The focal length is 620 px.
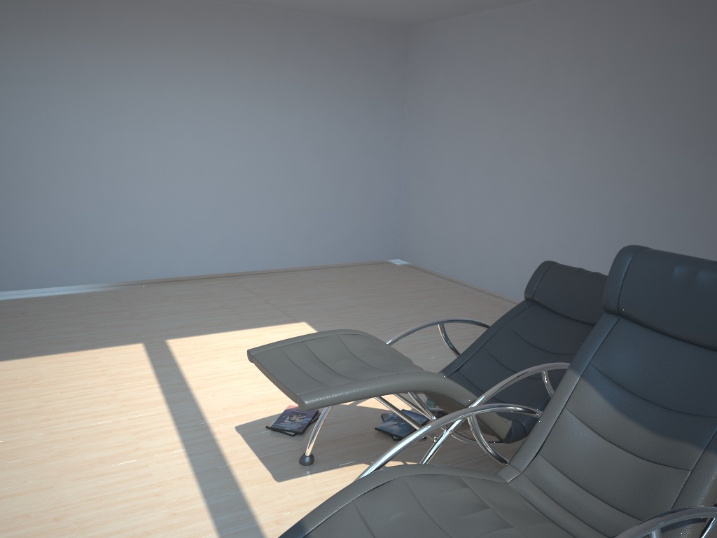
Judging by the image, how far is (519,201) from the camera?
20.4ft

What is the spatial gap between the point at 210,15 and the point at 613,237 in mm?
4529

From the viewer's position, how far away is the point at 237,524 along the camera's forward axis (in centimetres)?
266

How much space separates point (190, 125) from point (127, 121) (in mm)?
632

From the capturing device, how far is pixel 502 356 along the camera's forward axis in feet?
11.1

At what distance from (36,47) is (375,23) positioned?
3676mm

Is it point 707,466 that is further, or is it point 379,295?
point 379,295

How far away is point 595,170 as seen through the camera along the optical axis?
17.8 feet

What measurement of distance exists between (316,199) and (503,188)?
88.8 inches

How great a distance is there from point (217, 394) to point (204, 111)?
3.68 m

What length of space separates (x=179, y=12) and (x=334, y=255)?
126 inches

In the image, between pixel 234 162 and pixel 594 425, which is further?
pixel 234 162

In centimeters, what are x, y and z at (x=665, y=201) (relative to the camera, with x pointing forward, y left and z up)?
(486, -241, 53)

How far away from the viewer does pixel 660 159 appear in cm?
487

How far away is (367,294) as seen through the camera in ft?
21.4

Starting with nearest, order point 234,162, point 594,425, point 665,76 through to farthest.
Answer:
point 594,425 → point 665,76 → point 234,162

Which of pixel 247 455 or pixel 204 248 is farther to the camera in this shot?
pixel 204 248

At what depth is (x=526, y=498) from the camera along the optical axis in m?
2.27

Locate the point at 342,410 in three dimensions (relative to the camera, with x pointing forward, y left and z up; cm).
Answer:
(380, 10, -86)

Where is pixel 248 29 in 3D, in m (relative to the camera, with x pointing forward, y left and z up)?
(6.64, 1.17, 2.56)

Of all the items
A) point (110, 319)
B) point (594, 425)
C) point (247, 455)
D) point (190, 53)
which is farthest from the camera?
point (190, 53)

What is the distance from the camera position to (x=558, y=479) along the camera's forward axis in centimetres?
227

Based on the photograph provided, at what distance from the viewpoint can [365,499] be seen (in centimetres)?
197
